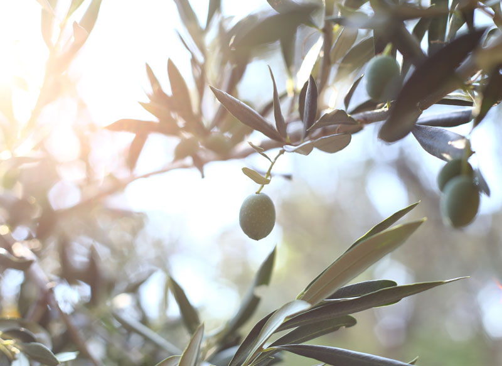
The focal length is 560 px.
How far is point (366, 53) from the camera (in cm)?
30.8
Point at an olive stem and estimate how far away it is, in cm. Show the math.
Pixel: (270, 169)
Endpoints: (256, 194), (282, 149)
Size in the image = sqrt((282 - 256)^2 + (194 - 149)^2) = 52 px
Physical size ≈ 2.3 cm
Depth = focal length * physical size / size in the image = 560 * 2.3 / 52 = 24.8 cm
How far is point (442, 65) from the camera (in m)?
0.179
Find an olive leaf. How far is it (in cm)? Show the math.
Pixel: (357, 261)
Endpoints: (299, 299), (424, 218)
Size in the image = sqrt((424 - 299)^2 + (299 - 218)^2) = 149 px
Physical size ≈ 5.7 cm
Depth = focal length * physical size / size in the image = 560 * 5.7 / 149 = 21.4 cm
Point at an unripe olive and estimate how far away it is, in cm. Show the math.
Pixel: (460, 201)
Endpoints: (455, 226), (464, 175)
Size in the image = sqrt((464 - 455)^2 + (226 - 175)^2) = 52 px
Physical size ≈ 1.8 cm
Depth = focal length * physical size / size in the image = 560 * 1.8 / 52 = 19.4 cm
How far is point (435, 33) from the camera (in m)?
0.256
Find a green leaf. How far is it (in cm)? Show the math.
Pixel: (359, 303)
Endpoints: (278, 329), (463, 277)
Size in the image = sqrt((463 - 278)^2 + (329 - 277)^2) = 192 px
Physical size ≈ 7.9 cm
Depth = focal length * physical size / size in the image = 560 * 7.9 / 192 = 23.0 cm
